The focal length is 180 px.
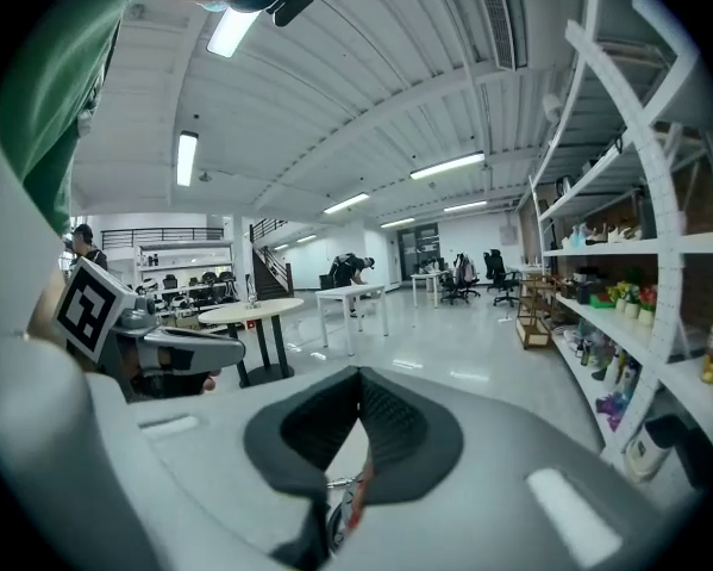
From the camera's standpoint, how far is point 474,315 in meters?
2.846

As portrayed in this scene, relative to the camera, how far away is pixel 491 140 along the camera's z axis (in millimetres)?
1950

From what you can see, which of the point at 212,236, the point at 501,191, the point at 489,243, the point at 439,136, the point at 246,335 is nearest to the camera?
the point at 439,136

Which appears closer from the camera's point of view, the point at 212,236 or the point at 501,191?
the point at 501,191

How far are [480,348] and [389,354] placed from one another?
1.033m

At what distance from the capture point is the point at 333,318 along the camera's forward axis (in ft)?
12.390

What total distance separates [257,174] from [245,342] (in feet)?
9.581

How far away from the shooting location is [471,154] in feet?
6.343

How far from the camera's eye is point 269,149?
6.839 ft

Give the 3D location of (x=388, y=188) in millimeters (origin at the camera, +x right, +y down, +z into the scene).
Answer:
(734, -2213, 3744)

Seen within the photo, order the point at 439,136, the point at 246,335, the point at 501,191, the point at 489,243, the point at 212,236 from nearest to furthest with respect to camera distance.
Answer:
the point at 439,136 < the point at 246,335 < the point at 501,191 < the point at 489,243 < the point at 212,236

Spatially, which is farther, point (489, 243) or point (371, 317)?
point (489, 243)

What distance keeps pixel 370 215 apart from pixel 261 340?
482.0cm

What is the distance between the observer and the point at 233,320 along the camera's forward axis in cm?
111.9

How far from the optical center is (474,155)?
191.0 centimetres

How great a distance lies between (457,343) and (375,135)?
299.0 centimetres

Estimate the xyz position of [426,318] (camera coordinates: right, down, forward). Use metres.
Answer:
(1.274, 0.614, 3.101)

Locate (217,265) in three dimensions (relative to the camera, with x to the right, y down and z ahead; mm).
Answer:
(-2790, -382, 3054)

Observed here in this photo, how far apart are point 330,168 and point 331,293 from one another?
2341 millimetres

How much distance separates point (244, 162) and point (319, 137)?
1.298 metres

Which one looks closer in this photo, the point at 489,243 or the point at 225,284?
the point at 225,284

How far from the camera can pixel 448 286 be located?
404.1cm

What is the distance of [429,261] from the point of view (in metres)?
4.525
